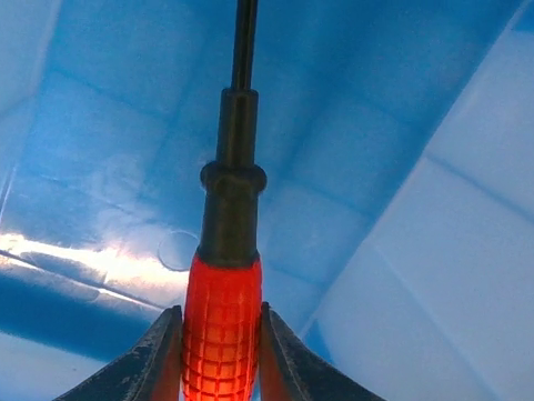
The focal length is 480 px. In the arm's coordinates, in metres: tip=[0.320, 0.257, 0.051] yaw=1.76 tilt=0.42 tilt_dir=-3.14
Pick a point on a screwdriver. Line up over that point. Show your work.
Screwdriver: at (222, 300)
Spot straight below the gripper: (219, 321)
Error right in the image: about -0.001 m
Error up in the image: about 0.017 m
Image right, in the arm's axes = (cos(yaw), sin(yaw)) = (cos(1.76), sin(1.76)) = (-0.188, 0.982)
Image up, in the arm's axes = (-sin(yaw), cos(yaw)) = (-0.982, -0.188)
Move = error right * image right + error up * image up = -0.001 * (-0.188, 0.982) + 0.017 * (-0.982, -0.188) = (-0.017, -0.004) m
Goal = tip + move = (0.320, 0.257) + (-0.017, -0.004) = (0.303, 0.253) m
Distance to move = sqrt((-0.017)^2 + (-0.004)^2) = 0.017 m
Lined up before moving (within 0.02 m)? 0.017 < 0.02, so yes
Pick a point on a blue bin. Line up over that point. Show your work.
Blue bin: at (402, 160)
Spot straight below the gripper: (219, 321)
Error right in the image: about 0.070 m
Error up in the image: about 0.039 m
Image right, in the arm's axes = (cos(yaw), sin(yaw)) = (cos(1.76), sin(1.76)) = (-0.188, 0.982)
Image up, in the arm's axes = (-sin(yaw), cos(yaw)) = (-0.982, -0.188)
Move = error right * image right + error up * image up = 0.070 * (-0.188, 0.982) + 0.039 * (-0.982, -0.188) = (-0.051, 0.061) m
Goal = tip + move = (0.320, 0.257) + (-0.051, 0.061) = (0.269, 0.318) m
Distance to move = sqrt((-0.051)^2 + 0.061^2) = 0.080 m
Lined up before moving (within 0.02 m)? 0.080 >= 0.02, so no
